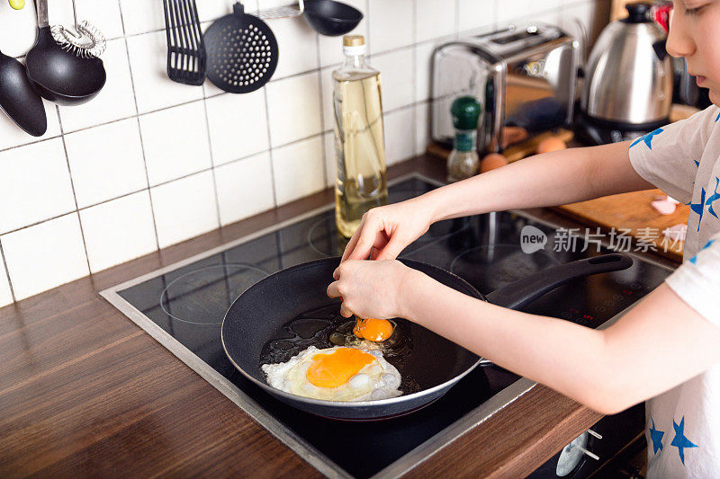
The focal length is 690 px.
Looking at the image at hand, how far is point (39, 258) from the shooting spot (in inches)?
43.4

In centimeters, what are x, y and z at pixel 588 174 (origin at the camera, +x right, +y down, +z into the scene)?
(34, -10, 104)

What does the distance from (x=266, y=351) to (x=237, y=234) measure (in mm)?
388

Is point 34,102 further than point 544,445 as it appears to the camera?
Yes

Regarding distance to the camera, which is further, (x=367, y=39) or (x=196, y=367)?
(x=367, y=39)

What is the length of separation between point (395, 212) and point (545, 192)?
25 centimetres

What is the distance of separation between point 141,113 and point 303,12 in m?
0.35

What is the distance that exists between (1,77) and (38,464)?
20.6 inches

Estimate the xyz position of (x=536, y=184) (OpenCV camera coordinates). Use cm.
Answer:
(27, -8, 105)

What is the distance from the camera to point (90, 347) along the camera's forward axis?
0.99m

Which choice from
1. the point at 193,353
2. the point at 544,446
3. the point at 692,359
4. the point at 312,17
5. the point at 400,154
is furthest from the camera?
the point at 400,154

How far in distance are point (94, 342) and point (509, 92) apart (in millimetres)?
974

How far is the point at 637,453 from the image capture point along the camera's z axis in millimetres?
1111

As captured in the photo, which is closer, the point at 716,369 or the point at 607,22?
the point at 716,369

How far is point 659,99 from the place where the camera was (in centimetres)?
156

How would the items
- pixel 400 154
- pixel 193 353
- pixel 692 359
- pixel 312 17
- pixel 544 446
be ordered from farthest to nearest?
pixel 400 154 > pixel 312 17 > pixel 193 353 > pixel 544 446 > pixel 692 359

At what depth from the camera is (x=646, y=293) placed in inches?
42.6

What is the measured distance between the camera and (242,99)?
126cm

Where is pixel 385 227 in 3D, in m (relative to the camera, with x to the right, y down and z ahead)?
(0.04, -0.02, 0.97)

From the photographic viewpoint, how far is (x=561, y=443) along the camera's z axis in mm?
837

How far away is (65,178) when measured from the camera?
1088 millimetres

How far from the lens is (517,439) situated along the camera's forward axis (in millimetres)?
799

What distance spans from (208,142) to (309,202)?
26cm
